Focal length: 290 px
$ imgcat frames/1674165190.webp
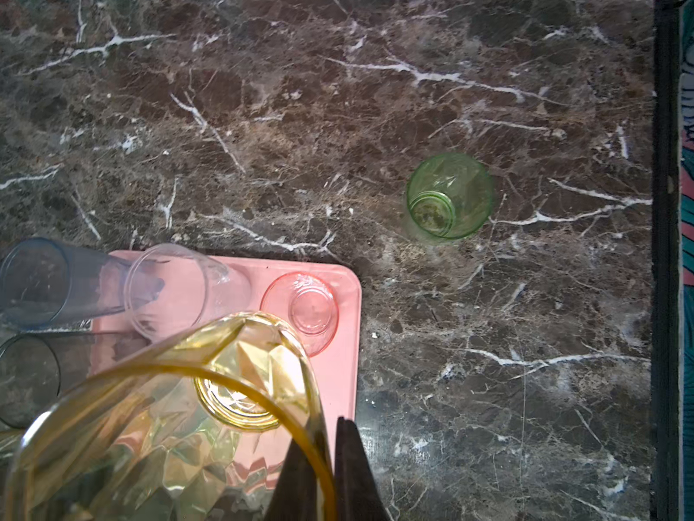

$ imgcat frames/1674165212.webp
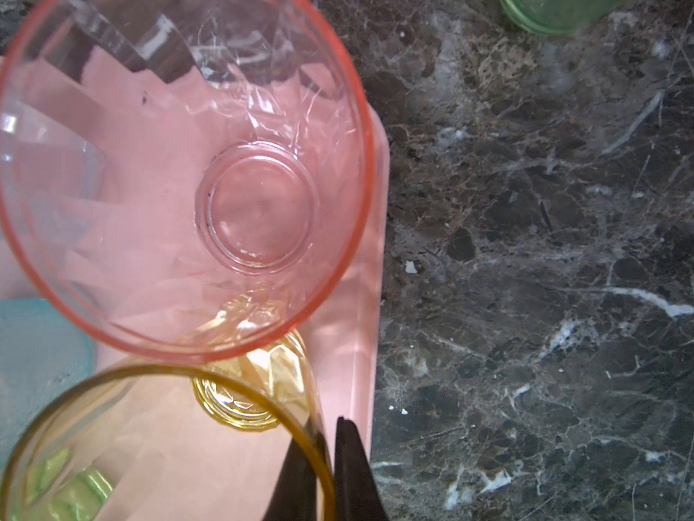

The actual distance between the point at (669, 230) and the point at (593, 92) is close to 8.5cm.
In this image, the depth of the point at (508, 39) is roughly 16.5cm.
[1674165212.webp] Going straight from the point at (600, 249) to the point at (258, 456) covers 22.5cm.
